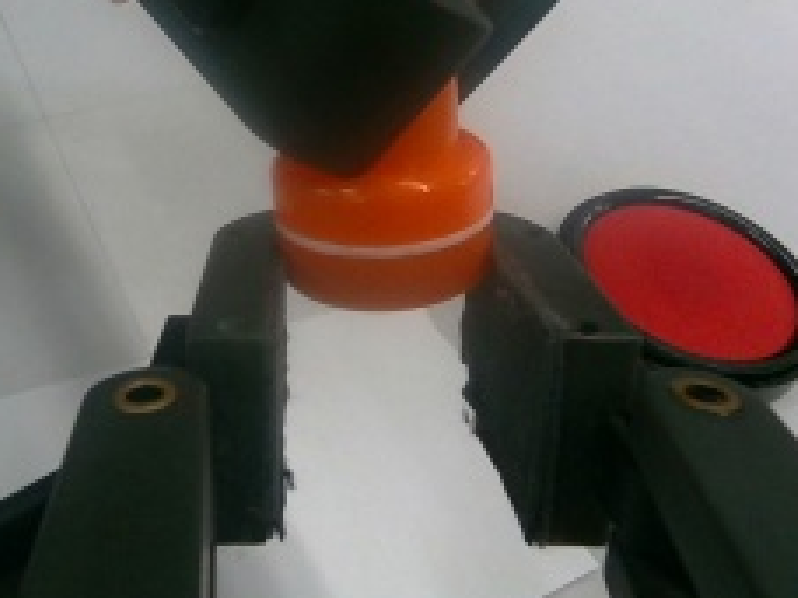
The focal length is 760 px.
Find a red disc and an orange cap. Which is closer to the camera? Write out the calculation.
Red disc: pixel (684, 274), depth ≈ 20.0 cm
Orange cap: pixel (386, 229), depth ≈ 9.1 cm
Depths: 9.1 < 20.0
Closer to the camera: orange cap
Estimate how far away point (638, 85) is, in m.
0.287
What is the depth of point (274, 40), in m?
0.078
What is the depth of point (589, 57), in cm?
29.8
